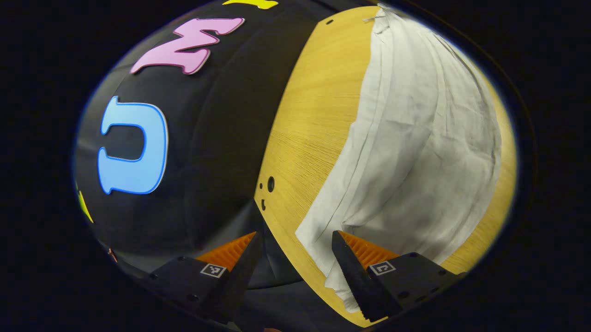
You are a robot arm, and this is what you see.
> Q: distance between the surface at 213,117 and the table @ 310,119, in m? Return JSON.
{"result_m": 0.279}
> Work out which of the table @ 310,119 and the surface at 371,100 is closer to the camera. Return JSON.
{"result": "surface at 371,100"}
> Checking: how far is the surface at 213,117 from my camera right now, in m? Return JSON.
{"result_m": 0.362}
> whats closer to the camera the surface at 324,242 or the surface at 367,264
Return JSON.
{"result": "surface at 367,264"}
